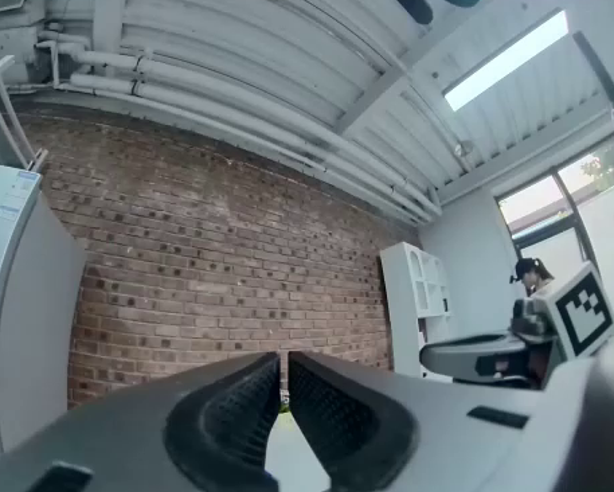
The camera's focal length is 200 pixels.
**Question:** Camera distance of the surface at (425,273) (centimetres)?
**Answer:** 182.2 cm

**Question:** From this vantage point, how far off is the surface at (225,351) (centimetres)?
**Answer:** 90.2 cm

**Question:** Please determine how far apart the surface at (203,219) and the surface at (379,316) are. (in centimetres)
**Answer:** 160.4 cm

**Question:** How long would a straight line from the surface at (225,351) to the surface at (425,273) be (centimetres)?
**Answer:** 181.7 cm

**Question:** what depth is the surface at (331,432) at
(in centimetres)
**Answer:** 6.7 cm

**Question:** Give the depth of the surface at (290,334) relative to the camera. (in centimetres)
**Answer:** 116.0 cm

**Question:** Work out how far the surface at (203,219) is from the camera's viewpoint. (in centimetres)
**Answer:** 108.1 cm

